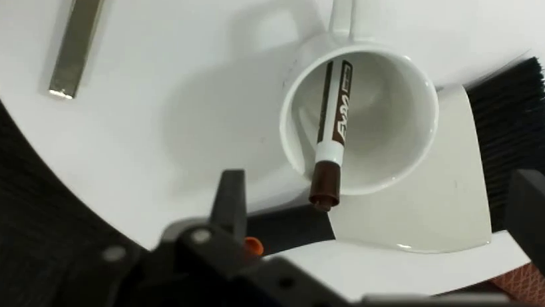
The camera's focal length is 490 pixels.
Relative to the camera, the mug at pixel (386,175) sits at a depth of 30.4 cm.
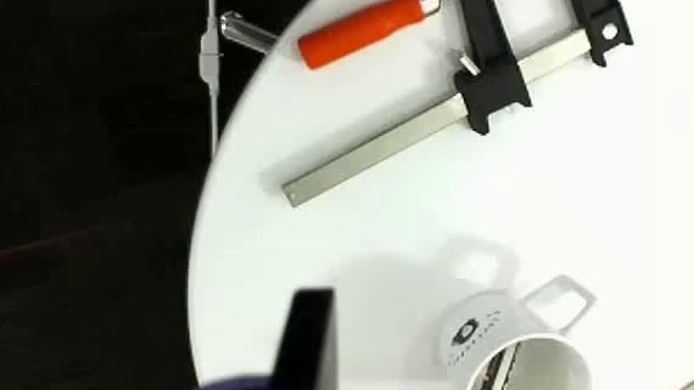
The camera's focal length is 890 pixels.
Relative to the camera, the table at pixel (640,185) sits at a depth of 64.6 cm.
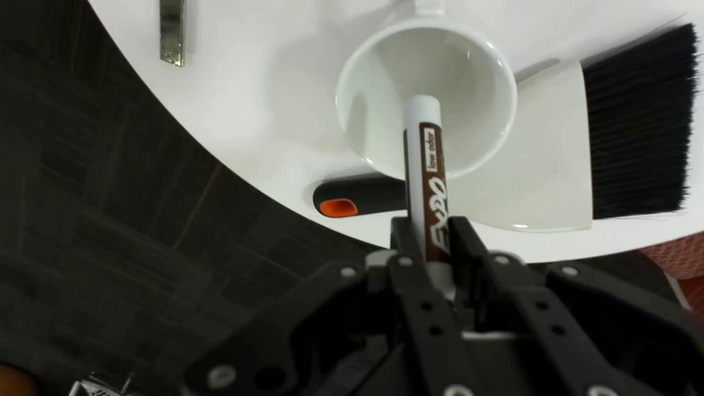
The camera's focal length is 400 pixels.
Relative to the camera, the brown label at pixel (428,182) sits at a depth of 16.7 cm.
